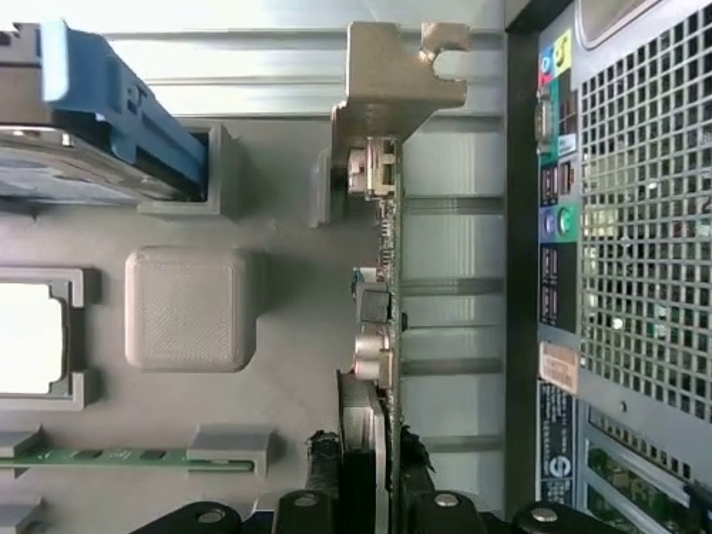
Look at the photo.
depth from camera for the surface at (516, 427)
Use a full sentence.
The surface at (516, 427) lies at roughly 26.5 cm from the camera.
Depth reading at the surface at (275, 433)? Use a full sentence.
Seen from the camera, the surface at (275, 433) lies at a depth of 26.5 cm.
Taking the surface at (51, 177) as the closer one, how much farther is the surface at (476, 442)? Use a full sentence.
Taking the surface at (51, 177) as the reference, the surface at (476, 442) is farther away by 10.7 cm.
What's the 3D distance the surface at (516, 427) to the surface at (476, 442)? Use a full sentence.
Between the surface at (516, 427) and the surface at (476, 442), the distance is 2.3 cm.
What's the depth to the surface at (674, 302)? Use a full sentence.
In camera coordinates, the surface at (674, 302) has a depth of 16.2 cm.
Find the depth of the surface at (692, 228). Use a full sentence.
The surface at (692, 228) appears at a camera distance of 15.4 cm.
Need depth of the surface at (133, 157) from the camera. Use a full sentence.
From where the picture was taken, the surface at (133, 157) is about 14.8 cm away.
